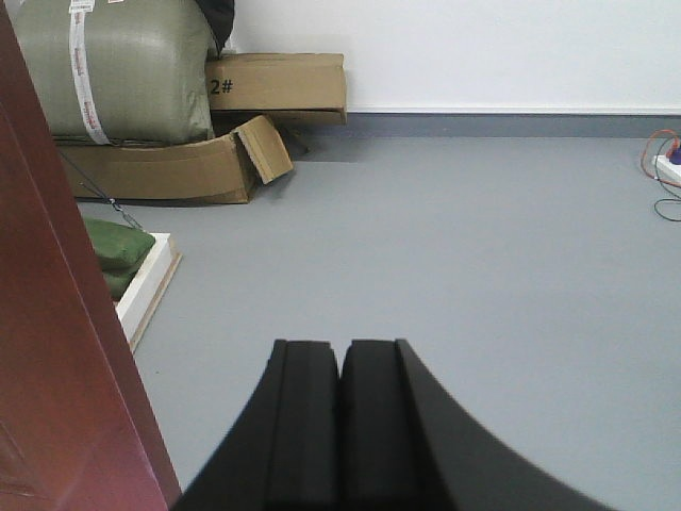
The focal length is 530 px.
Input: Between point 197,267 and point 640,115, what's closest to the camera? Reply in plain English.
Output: The closer one is point 197,267.
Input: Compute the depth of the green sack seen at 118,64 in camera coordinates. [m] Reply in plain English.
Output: 1.64 meters from the camera.
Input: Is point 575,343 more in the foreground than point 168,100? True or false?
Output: True
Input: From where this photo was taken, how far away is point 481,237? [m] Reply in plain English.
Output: Its depth is about 1.71 meters.
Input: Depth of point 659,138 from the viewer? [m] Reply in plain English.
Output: The depth is 2.22 meters.
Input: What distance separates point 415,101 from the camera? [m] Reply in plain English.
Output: It's 2.24 meters away.
